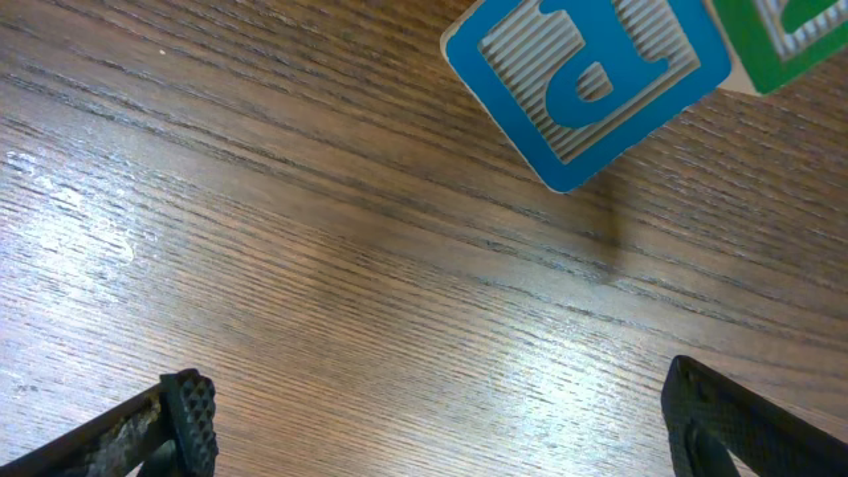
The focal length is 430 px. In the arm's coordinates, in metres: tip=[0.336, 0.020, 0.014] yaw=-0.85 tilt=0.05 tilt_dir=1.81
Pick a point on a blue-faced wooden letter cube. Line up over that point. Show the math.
Blue-faced wooden letter cube: pixel (581, 70)
Going straight down, the gripper lands at: (426, 326)
Offset right in the image ≈ 0.022 m
Offset up in the image ≈ 0.067 m
Image right, in the arm's axes = (cos(yaw), sin(yaw)) = (cos(-0.85), sin(-0.85)) = (0.660, -0.751)
Image up, in the arm's axes = (-sin(yaw), cos(yaw)) = (0.751, 0.660)
Move = offset right * image right + offset up * image up = 0.022 * (0.660, -0.751) + 0.067 * (0.751, 0.660) = (0.065, 0.028) m
Target = tip + move = (0.336, 0.020) + (0.065, 0.028) = (0.401, 0.048) m
Length of the move = sqrt(0.065^2 + 0.028^2) = 0.071 m
Lined up to begin with (within 0.02 m)? 0.071 >= 0.02, so no
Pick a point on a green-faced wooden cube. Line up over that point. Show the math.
Green-faced wooden cube: pixel (787, 33)
Going straight down, the gripper lands at: (426, 326)
Offset right in the image ≈ 0.048 m
Offset up in the image ≈ 0.073 m
Image right, in the arm's axes = (cos(yaw), sin(yaw)) = (cos(-0.85), sin(-0.85)) = (0.660, -0.751)
Image up, in the arm's axes = (-sin(yaw), cos(yaw)) = (0.751, 0.660)
Move = offset right * image right + offset up * image up = 0.048 * (0.660, -0.751) + 0.073 * (0.751, 0.660) = (0.087, 0.012) m
Target = tip + move = (0.336, 0.020) + (0.087, 0.012) = (0.423, 0.032) m
Length of the move = sqrt(0.087^2 + 0.012^2) = 0.088 m
Lined up to begin with (within 0.02 m)? 0.088 >= 0.02, so no
